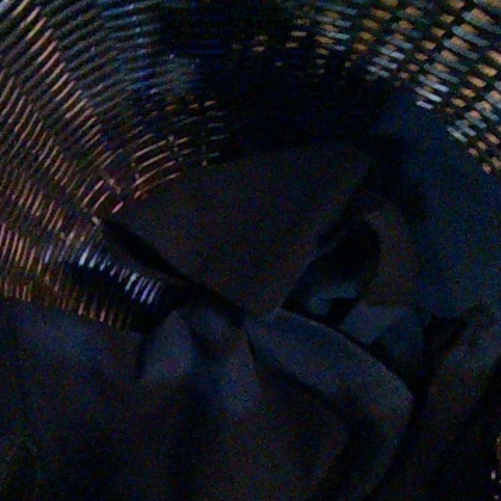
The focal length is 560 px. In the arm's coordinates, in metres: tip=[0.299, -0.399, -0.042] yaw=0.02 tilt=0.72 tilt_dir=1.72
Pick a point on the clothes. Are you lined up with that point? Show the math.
Clothes: at (251, 389)
Where the gripper would land, going straight down: (261, 422)
Error right in the image ≈ -0.006 m
Error up in the image ≈ 0.016 m
Image right, in the arm's axes = (cos(yaw), sin(yaw)) = (cos(0.02), sin(0.02)) = (1.000, 0.020)
Image up, in the arm's axes = (-sin(yaw), cos(yaw)) = (-0.020, 1.000)
Move = error right × image right + error up × image up = -0.006 × (1.000, 0.020) + 0.016 × (-0.020, 1.000) = (-0.006, 0.016) m
Target = tip + move = (0.299, -0.399) + (-0.006, 0.016) = (0.293, -0.383) m
Distance to move = √((-0.006)² + 0.016²) = 0.017 m
Lined up (within 0.02 m)? 0.017 < 0.02, so yes
